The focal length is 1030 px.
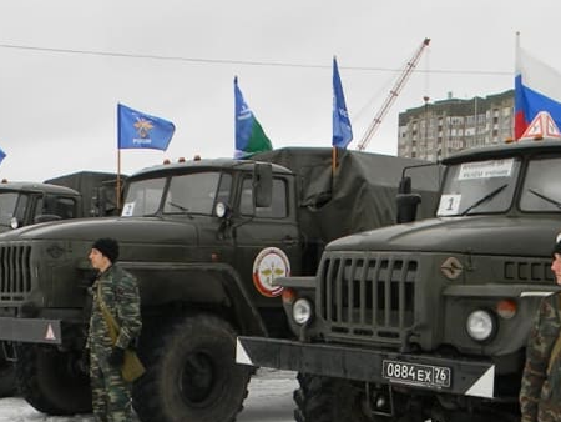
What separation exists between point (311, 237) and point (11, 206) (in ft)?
11.5

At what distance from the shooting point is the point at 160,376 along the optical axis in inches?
309

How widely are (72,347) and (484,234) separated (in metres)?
3.83

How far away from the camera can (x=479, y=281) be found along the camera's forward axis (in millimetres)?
5633

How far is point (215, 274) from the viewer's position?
843 centimetres

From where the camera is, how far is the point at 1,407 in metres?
9.68

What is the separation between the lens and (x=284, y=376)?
12747mm

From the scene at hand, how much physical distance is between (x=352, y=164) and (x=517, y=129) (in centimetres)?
157

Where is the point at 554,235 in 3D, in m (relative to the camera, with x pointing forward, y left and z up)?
(5.83, -1.52, -0.14)

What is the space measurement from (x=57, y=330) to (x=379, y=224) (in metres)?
3.52

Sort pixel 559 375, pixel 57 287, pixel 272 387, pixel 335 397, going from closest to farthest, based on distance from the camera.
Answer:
pixel 559 375 < pixel 335 397 < pixel 57 287 < pixel 272 387

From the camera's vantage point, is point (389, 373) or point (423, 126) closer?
point (389, 373)

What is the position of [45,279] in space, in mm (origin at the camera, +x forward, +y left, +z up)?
(8003, 1849, -531)

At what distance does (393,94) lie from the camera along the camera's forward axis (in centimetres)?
5730

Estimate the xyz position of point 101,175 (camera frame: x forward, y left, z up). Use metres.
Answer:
(14.14, 2.46, 0.49)

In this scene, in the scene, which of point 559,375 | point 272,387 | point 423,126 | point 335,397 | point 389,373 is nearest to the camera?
point 559,375

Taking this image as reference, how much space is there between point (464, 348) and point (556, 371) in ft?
4.35

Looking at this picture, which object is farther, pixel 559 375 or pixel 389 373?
pixel 389 373

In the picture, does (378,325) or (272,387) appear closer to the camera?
(378,325)

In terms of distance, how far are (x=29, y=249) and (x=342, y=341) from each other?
3190mm

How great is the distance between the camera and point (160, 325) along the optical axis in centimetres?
811

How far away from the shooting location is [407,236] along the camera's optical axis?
592 centimetres

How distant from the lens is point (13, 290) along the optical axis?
8.28m
